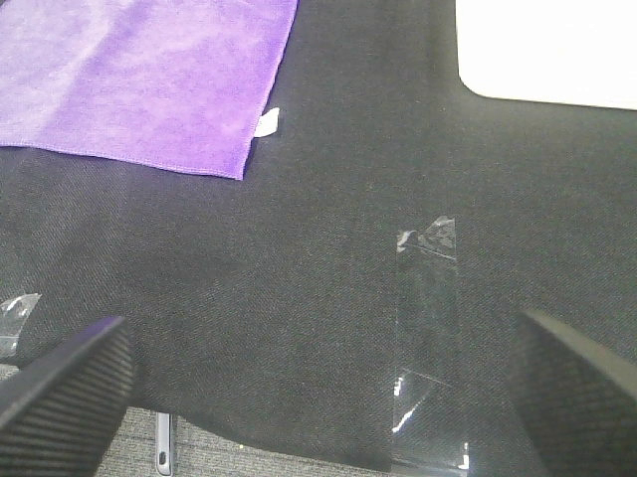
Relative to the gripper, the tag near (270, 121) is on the left.
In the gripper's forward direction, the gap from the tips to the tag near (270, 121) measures 38 centimeters.
